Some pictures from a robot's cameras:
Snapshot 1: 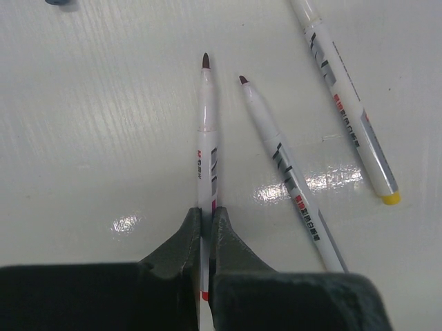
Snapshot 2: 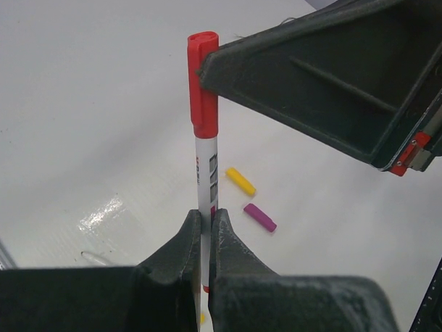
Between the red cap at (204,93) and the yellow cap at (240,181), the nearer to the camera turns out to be the red cap.
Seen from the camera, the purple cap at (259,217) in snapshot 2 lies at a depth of 31.7 cm.
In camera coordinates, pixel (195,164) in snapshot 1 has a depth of 13.6 cm.
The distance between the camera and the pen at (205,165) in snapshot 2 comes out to 12.8 cm.
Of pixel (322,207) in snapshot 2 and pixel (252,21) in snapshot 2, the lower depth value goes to pixel (322,207) in snapshot 2.
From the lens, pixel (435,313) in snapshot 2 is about 32.2 cm away.
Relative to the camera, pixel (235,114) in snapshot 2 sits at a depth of 38.5 cm.
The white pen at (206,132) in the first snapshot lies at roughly 12.5 cm from the camera.
